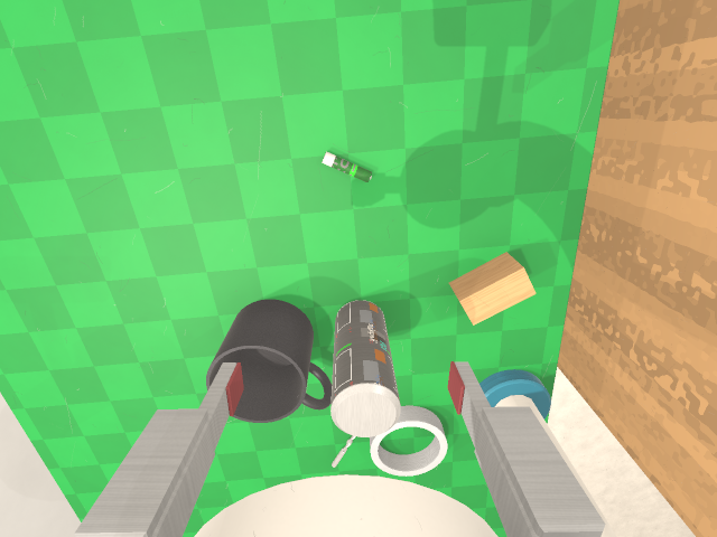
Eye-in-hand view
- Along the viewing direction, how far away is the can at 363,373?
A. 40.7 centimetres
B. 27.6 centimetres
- B. 27.6 centimetres
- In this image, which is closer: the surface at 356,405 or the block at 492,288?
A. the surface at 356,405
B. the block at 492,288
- A. the surface at 356,405
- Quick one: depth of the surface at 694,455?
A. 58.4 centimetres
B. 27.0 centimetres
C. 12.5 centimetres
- A. 58.4 centimetres
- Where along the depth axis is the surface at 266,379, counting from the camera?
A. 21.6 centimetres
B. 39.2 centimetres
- B. 39.2 centimetres
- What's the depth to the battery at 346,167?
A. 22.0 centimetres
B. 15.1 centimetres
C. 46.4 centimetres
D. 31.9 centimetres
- D. 31.9 centimetres
